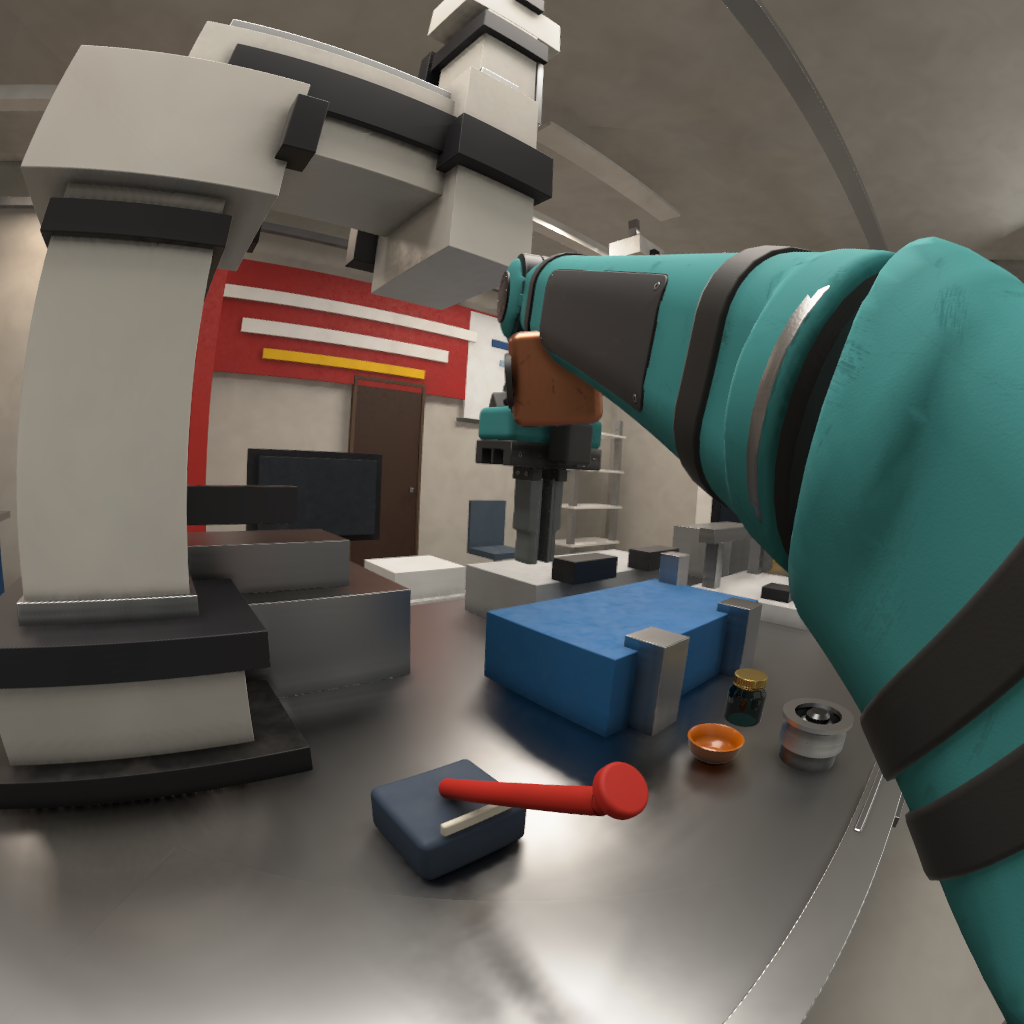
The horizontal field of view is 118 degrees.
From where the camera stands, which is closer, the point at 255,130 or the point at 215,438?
the point at 255,130

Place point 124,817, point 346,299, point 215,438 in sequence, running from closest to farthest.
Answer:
point 124,817 < point 215,438 < point 346,299

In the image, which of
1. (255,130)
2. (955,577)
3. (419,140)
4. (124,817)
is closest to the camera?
(955,577)

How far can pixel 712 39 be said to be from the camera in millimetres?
1954

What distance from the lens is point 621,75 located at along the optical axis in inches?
98.37

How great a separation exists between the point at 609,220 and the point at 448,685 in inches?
215.02

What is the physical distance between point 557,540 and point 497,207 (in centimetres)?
608.3

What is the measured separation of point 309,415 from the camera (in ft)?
15.429

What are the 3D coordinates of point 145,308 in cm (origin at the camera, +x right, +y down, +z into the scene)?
(-46.4, -25.7, 47.0)

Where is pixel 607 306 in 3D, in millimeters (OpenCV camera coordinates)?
(43, -93, 208)

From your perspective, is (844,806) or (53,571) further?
(844,806)

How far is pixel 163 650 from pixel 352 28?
372.5cm

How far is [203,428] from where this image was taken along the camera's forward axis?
3061 mm

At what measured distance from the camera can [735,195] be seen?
12.688 feet

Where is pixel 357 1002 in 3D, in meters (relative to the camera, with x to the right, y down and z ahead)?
(-0.122, 0.389, 0.240)

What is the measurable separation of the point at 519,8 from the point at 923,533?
1489mm

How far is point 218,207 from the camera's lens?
1.654ft

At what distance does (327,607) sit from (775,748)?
80.2 cm

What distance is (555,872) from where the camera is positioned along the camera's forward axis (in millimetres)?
428

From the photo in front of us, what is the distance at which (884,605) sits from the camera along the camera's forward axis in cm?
6.9

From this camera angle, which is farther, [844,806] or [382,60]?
[382,60]

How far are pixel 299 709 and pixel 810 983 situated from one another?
0.808m

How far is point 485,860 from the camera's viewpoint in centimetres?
44.5
